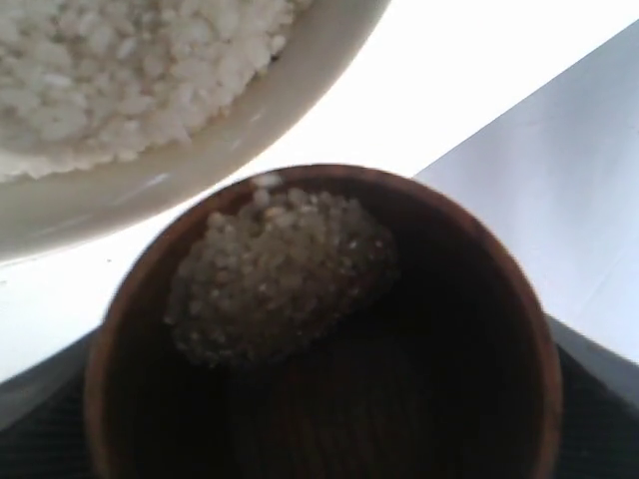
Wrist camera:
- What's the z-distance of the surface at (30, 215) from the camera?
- around 11cm
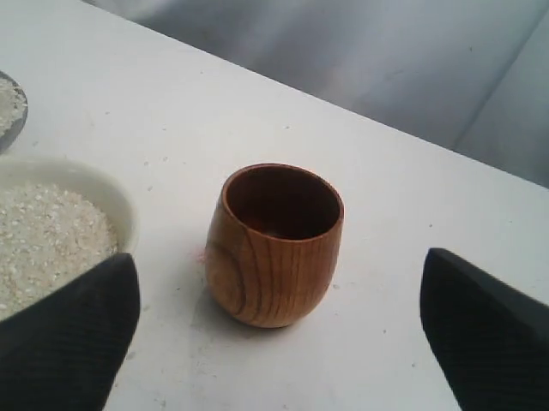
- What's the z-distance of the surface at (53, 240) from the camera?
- around 23cm
